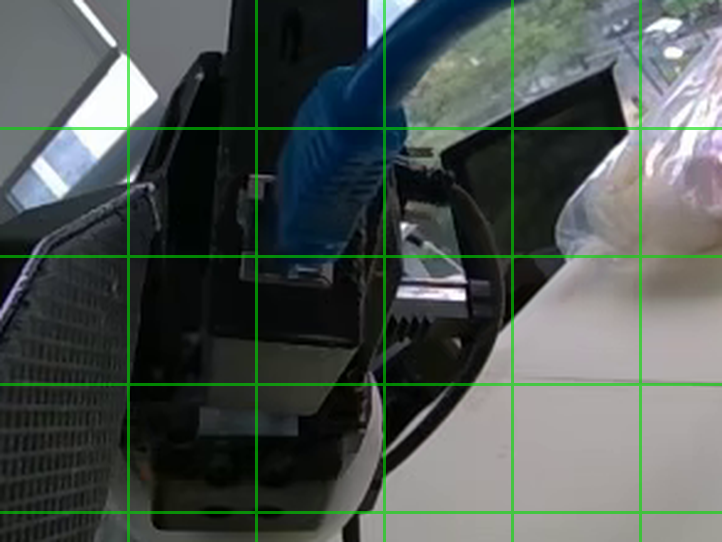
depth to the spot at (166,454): 19.4 cm
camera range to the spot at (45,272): 7.7 cm
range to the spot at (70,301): 8.1 cm
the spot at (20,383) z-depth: 7.2 cm
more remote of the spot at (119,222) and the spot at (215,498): the spot at (215,498)
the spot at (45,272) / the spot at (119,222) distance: 1.5 cm
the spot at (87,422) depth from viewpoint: 8.5 cm
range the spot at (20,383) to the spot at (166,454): 12.5 cm
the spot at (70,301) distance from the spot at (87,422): 1.1 cm
